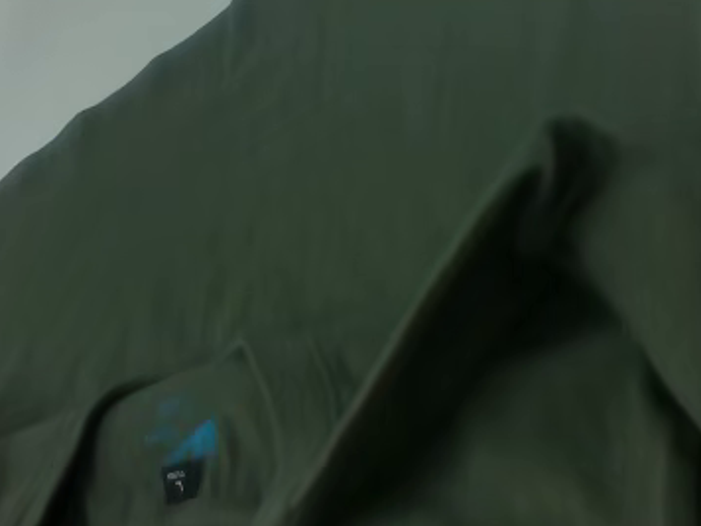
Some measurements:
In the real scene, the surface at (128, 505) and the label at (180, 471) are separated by 0.031 meters, point to point.
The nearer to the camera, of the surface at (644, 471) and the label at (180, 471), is the surface at (644, 471).
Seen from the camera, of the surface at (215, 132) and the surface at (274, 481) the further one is the surface at (215, 132).
